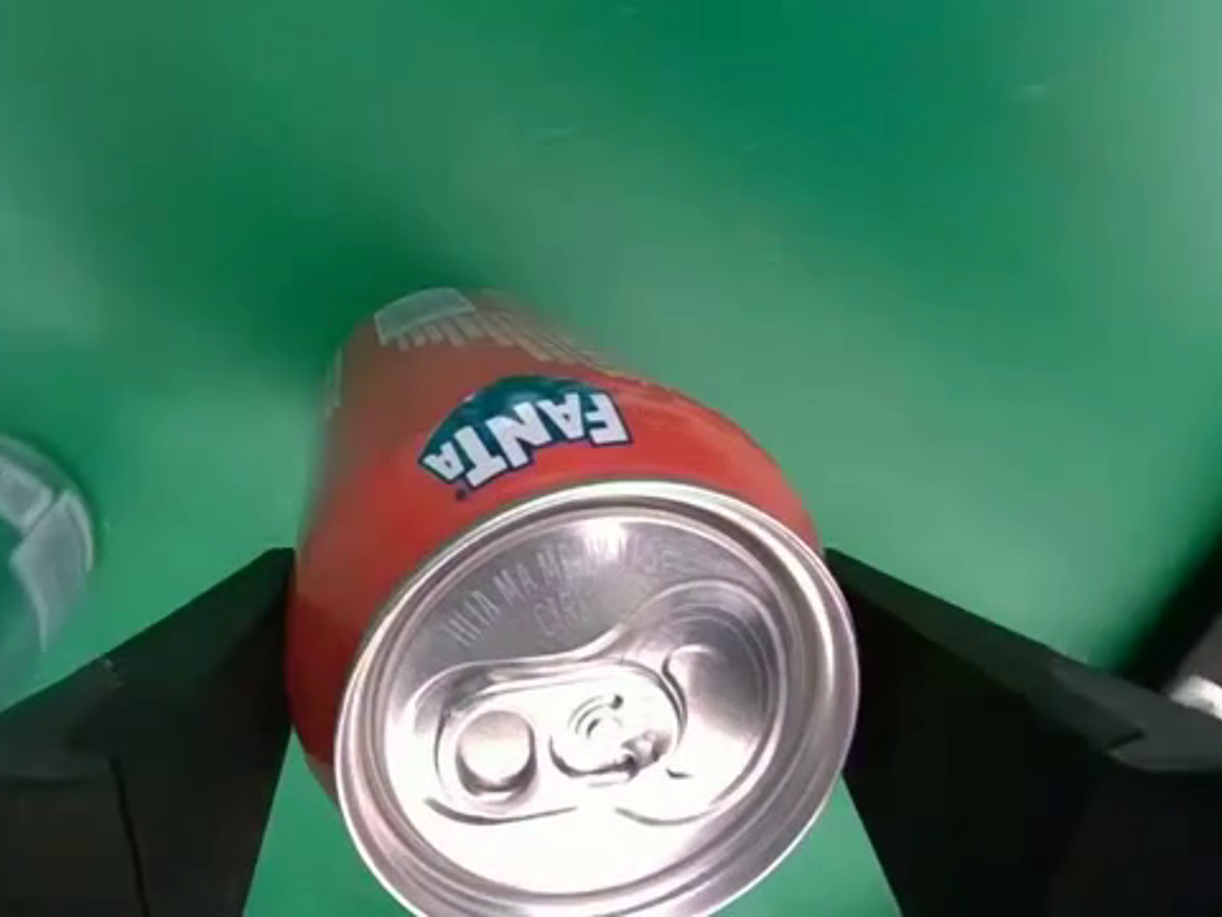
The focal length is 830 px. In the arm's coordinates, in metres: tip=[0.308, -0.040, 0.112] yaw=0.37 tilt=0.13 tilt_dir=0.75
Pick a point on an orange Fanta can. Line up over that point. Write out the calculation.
Orange Fanta can: at (561, 640)
Where the gripper would land: (572, 593)
Error right in the picture ≈ -0.007 m
Error up in the picture ≈ 0.009 m (measured parallel to the ground, though from here the point appears below the landing spot)
Picture right, in the arm's axes = (cos(yaw), sin(yaw)) = (cos(0.37), sin(0.37)) = (0.932, 0.362)
Picture up, in the arm's axes = (-sin(yaw), cos(yaw)) = (-0.362, 0.932)
Move = error right * picture right + error up * picture up = -0.007 * (0.932, 0.362) + 0.009 * (-0.362, 0.932) = (-0.010, 0.006) m
New position = tip + move = (0.308, -0.040) + (-0.010, 0.006) = (0.298, -0.034) m
Length of the move = sqrt((-0.010)^2 + 0.006^2) = 0.012 m
Lined up before the move (within 0.02 m)? 0.012 < 0.02, so yes
